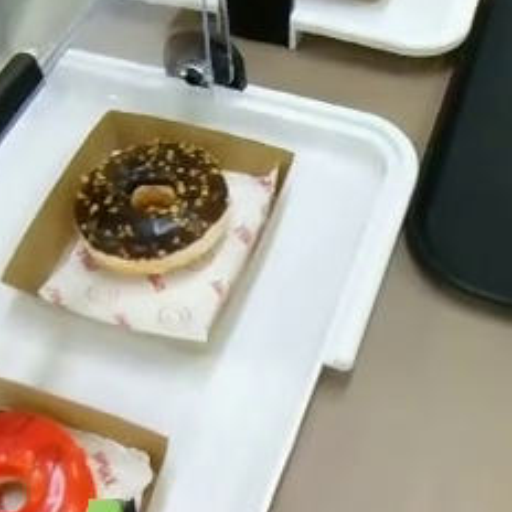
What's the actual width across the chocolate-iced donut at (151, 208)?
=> 3.6 inches.
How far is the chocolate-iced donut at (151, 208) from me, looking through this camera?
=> 17.8 inches.
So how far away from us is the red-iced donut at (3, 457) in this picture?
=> 14.3 inches.
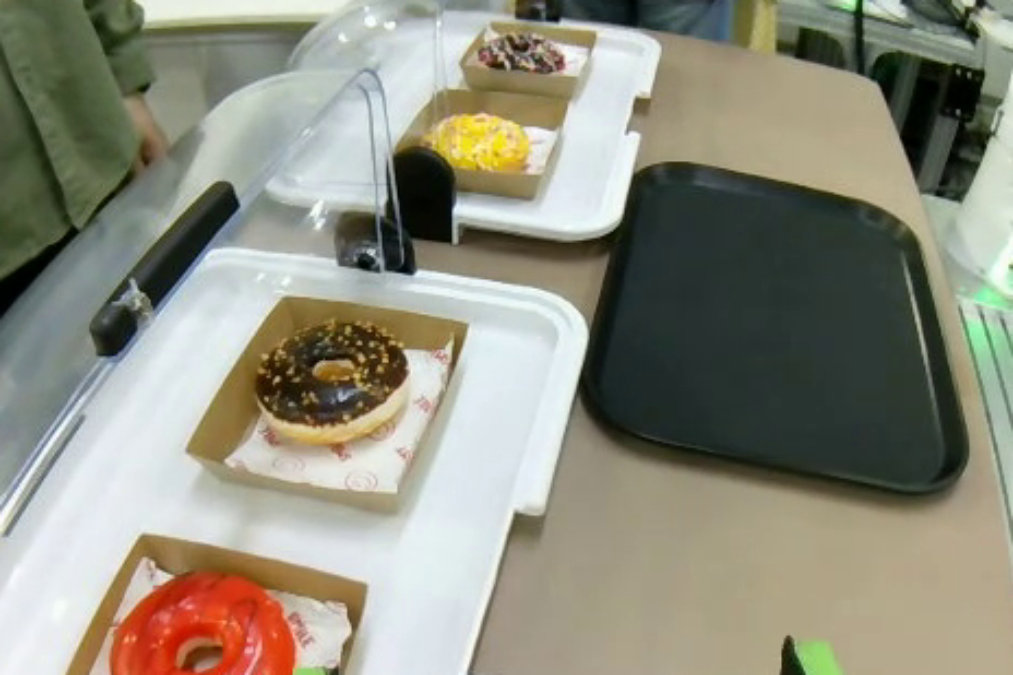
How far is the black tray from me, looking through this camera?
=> 21.8 inches.
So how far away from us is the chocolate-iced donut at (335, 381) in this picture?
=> 18.1 inches.
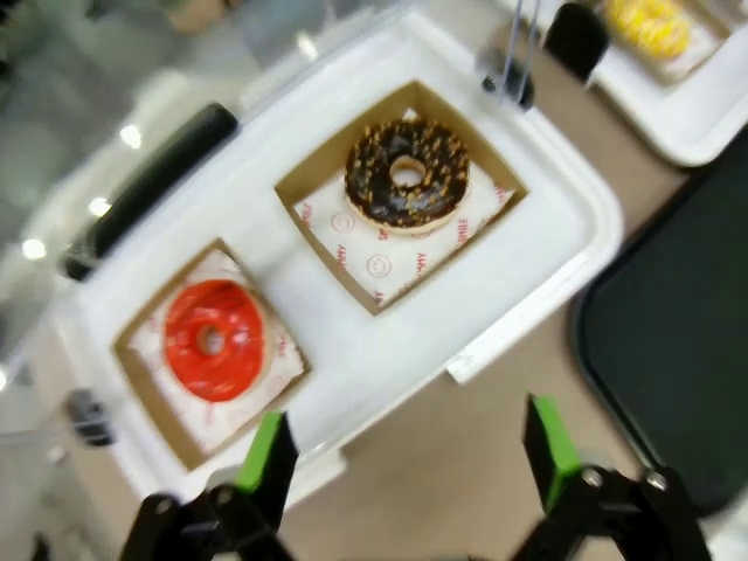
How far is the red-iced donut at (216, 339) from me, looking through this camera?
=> 12.0 inches.
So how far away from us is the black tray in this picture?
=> 11.2 inches.
